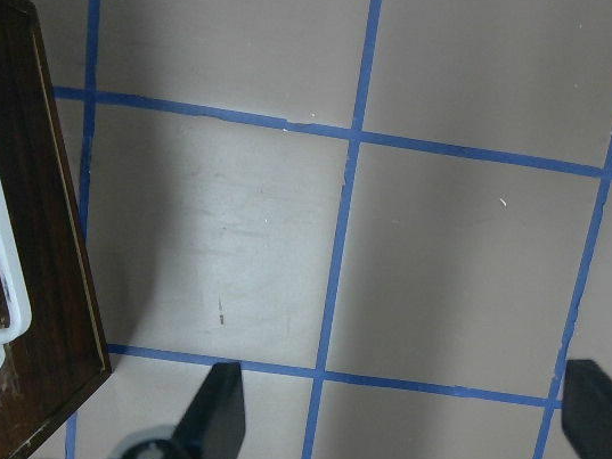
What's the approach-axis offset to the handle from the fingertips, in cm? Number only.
16.8
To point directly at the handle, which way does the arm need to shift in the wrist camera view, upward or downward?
up
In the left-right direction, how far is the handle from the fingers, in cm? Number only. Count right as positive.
-23.8
